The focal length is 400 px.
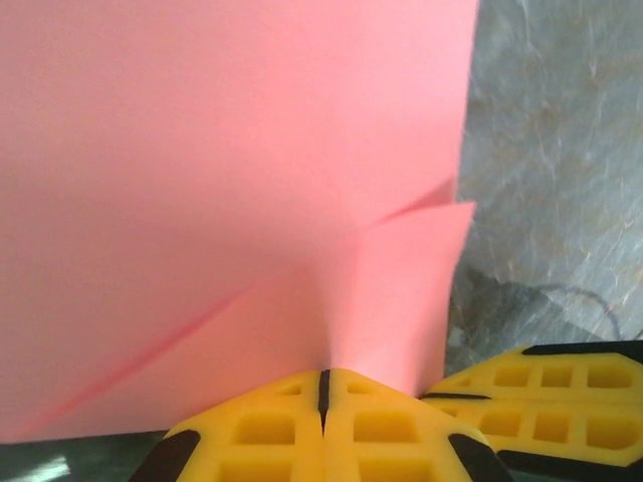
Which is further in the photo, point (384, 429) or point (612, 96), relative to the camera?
point (612, 96)

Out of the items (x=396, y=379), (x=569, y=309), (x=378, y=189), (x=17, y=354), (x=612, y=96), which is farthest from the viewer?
(x=569, y=309)

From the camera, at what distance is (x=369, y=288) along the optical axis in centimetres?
9.0

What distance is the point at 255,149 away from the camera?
0.062 meters

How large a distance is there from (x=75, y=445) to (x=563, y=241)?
0.165 metres

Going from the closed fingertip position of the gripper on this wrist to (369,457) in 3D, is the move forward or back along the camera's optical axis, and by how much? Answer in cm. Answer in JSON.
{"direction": "back", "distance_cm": 3.6}

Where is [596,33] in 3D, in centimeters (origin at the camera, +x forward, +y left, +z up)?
(11.1, -7.9, 5.9)

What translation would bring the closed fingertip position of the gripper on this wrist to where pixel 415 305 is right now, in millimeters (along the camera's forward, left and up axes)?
(11, -25, 18)

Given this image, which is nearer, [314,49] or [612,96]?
[314,49]

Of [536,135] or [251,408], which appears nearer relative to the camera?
[251,408]

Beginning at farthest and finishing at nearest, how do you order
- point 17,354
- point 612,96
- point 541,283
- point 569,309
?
point 569,309 > point 541,283 > point 612,96 > point 17,354

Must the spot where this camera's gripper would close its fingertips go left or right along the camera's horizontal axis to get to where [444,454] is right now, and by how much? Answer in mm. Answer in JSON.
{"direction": "right", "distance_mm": 17}

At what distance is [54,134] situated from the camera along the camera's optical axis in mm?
47

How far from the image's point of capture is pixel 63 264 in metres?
0.054

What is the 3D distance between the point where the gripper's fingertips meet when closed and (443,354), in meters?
0.051

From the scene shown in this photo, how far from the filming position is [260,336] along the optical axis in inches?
3.00

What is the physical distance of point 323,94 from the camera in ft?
0.219

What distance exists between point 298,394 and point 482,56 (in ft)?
0.270

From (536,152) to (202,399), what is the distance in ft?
0.362

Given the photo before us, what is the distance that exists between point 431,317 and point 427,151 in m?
0.049

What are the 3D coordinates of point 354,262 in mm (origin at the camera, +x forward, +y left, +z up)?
(84, -8, -4)

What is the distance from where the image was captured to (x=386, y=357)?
0.105 meters

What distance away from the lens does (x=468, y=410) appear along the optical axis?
0.112 meters

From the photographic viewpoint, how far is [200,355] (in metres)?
0.070

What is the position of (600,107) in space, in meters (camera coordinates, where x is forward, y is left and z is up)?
(0.130, -0.094, 0.044)

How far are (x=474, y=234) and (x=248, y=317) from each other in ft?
0.233

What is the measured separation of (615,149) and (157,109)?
168mm
